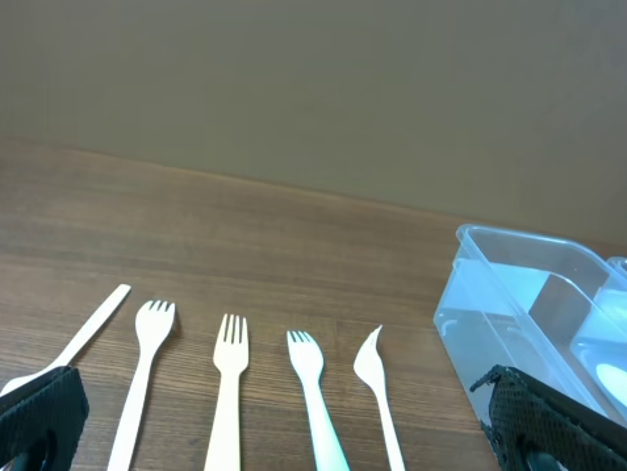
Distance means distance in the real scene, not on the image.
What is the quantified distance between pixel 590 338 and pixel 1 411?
442 mm

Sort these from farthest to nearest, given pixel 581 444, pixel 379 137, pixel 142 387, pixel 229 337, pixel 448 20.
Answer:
pixel 379 137 → pixel 448 20 → pixel 229 337 → pixel 142 387 → pixel 581 444

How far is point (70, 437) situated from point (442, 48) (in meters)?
0.568

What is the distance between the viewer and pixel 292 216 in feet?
1.791

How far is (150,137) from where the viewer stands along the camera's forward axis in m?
0.578

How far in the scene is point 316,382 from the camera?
316 mm

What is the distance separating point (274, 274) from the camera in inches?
16.87

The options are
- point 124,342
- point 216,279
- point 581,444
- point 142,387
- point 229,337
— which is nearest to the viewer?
point 581,444

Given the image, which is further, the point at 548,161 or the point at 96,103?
the point at 548,161

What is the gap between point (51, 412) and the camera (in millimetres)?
80

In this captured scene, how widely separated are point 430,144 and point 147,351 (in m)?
0.463

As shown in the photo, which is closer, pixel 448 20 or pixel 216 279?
pixel 216 279

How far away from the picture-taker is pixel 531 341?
0.893 ft

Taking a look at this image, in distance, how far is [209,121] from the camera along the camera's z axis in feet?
1.876

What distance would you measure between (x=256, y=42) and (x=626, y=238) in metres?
0.642

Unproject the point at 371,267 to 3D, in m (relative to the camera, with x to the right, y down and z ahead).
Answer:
(0.064, 0.036, 0.481)

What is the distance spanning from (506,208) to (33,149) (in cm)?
67.9

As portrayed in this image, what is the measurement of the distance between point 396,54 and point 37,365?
500mm

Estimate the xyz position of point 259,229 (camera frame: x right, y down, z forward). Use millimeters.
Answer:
(-64, -7, 498)

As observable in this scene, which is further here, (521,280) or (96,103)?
(96,103)

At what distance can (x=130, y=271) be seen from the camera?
38.1cm

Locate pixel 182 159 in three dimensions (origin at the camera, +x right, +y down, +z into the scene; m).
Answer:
(-0.187, -0.107, 0.598)

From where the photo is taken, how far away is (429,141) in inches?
23.64
